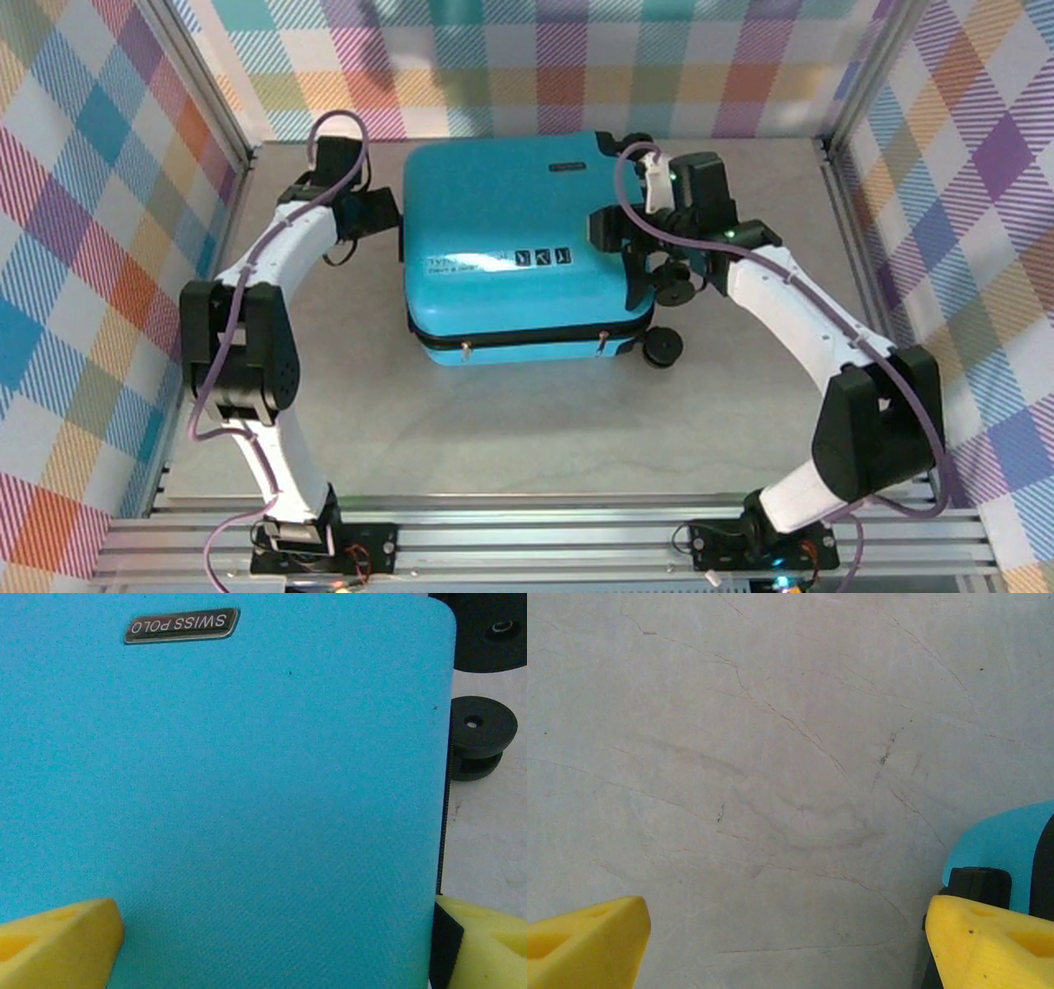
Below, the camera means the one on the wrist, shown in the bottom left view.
1. How far is it, along the gripper's heading, from the fingertips to the badge located at [181, 625]? Report lengths in centimetres. Format: JSON
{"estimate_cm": 7.2}
2. Relative to the hand, does the badge located at [181, 625] fall on the left or right? Format: JSON
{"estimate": "left"}
3. In the camera on the hand, the badge located at [181, 625] is how much up or down from the gripper center line? Report lengths in centimetres. Format: JSON Use signs: + is down.
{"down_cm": -7.6}
